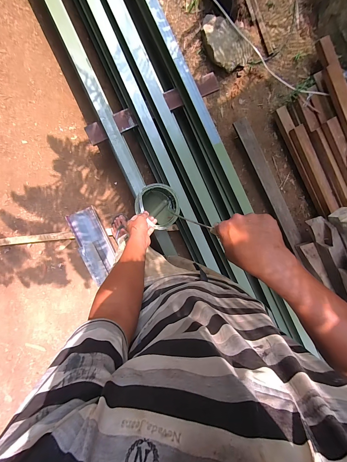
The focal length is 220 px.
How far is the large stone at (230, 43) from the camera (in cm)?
128.8
